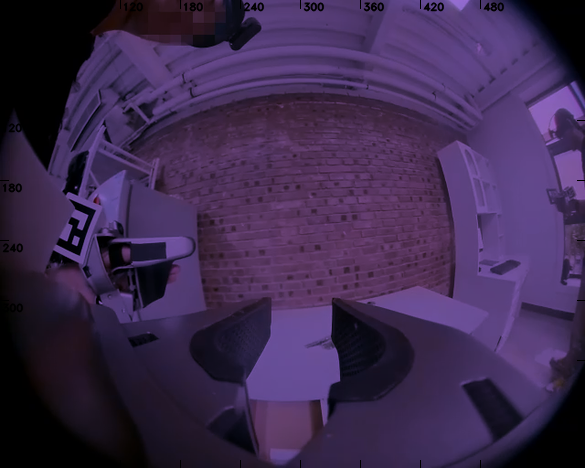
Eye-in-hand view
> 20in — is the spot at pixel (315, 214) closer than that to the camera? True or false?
false
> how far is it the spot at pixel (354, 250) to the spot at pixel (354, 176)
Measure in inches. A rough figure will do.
Roughly 21in in a straight line.
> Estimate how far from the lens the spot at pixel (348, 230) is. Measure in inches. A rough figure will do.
Depth: 35in.
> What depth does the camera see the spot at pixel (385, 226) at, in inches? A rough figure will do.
The spot at pixel (385, 226) sits about 35in away.
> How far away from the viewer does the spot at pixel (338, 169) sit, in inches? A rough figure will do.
I'd estimate 36in.
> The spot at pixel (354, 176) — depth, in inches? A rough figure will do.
The camera is 36in from the spot at pixel (354, 176).
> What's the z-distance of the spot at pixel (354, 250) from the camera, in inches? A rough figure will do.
The depth is 35in.
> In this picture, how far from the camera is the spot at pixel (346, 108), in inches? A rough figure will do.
That's 37in.
